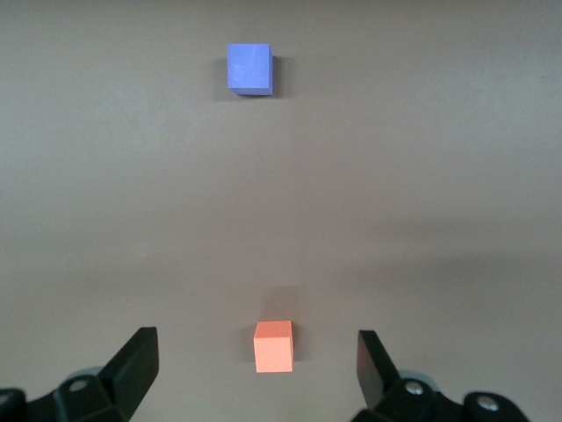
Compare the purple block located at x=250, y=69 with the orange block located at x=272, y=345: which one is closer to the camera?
The purple block is in front.
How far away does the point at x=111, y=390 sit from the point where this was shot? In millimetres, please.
Somewhere near 113 mm.
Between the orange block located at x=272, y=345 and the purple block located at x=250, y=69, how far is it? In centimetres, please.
Roughly 43.4 cm.
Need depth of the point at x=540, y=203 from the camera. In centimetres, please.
55.4 cm or so.
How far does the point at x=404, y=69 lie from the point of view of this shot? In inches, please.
I'd estimate 20.7 in.
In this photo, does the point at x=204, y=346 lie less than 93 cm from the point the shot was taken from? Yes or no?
yes
